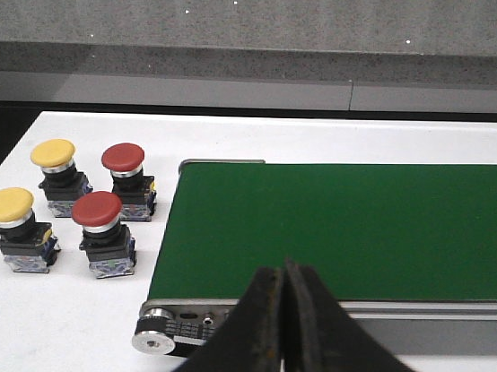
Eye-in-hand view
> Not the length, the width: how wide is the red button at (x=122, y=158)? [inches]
It measures about 1.5 in.
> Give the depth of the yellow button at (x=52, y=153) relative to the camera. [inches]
Looks like 15.9 in.
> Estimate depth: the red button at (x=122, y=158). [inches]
15.8 in or so.
